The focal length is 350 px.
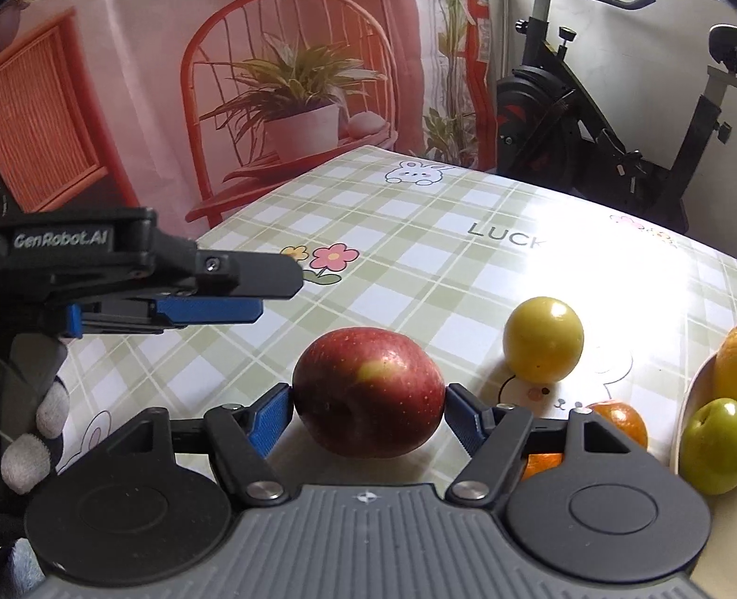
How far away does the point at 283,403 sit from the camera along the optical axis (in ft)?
0.39

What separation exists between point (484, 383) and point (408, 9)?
0.74 meters

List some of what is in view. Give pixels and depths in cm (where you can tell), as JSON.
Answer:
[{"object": "exercise bike", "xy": [581, 116], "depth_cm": 77.1}, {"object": "white plate", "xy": [686, 416]}, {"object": "red apple", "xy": [367, 398], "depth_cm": 11.5}, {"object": "green fruit", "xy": [714, 444]}, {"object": "small orange", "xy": [620, 421]}, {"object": "yellow round fruit", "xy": [543, 339], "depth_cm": 15.3}]

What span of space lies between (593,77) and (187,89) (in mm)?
1250

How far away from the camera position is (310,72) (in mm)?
510

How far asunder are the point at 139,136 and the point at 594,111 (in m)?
1.06

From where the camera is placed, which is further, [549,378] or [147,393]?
[147,393]

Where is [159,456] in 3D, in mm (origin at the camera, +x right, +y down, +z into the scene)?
(-43, 32, 57)

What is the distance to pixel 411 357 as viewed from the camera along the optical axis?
0.411ft

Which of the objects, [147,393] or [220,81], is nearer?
[147,393]

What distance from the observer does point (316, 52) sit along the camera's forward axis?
1.629 ft

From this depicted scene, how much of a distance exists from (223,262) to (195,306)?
0.07 meters

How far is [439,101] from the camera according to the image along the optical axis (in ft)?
2.52

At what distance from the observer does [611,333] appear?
189mm

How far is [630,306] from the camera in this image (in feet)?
0.67

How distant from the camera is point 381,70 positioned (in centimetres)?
57.3

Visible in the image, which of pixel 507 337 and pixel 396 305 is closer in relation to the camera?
pixel 507 337

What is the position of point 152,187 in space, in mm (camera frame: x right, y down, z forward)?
(-343, -179, 461)
